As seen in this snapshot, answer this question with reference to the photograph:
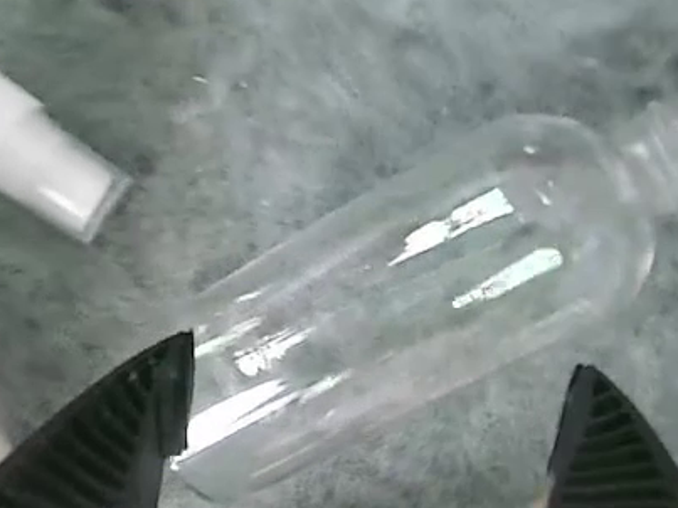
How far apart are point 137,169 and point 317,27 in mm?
51

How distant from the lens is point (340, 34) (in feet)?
0.52

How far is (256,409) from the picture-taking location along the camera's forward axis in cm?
18.2

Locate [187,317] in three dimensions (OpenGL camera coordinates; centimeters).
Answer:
(-3.6, -1.5, -17.7)

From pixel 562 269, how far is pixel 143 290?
9.4cm

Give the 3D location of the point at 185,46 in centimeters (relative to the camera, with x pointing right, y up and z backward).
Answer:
(-3.3, 4.4, -16.0)

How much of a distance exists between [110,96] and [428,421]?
104 mm

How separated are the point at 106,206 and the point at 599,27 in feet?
0.36

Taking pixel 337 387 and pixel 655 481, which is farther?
pixel 337 387

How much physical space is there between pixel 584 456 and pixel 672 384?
0.08m

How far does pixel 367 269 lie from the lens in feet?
0.56

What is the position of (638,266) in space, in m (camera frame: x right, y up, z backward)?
(0.063, -0.003, -0.167)

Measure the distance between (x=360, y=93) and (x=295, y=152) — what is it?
1.9 cm

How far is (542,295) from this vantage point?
170 mm

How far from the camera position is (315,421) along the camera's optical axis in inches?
7.17

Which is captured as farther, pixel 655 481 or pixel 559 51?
pixel 559 51

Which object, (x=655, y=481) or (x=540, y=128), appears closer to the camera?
(x=655, y=481)

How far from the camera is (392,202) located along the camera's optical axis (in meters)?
0.17

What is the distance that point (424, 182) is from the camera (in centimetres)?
16.4

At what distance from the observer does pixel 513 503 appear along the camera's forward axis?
0.607 ft

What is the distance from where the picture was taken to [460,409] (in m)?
0.18
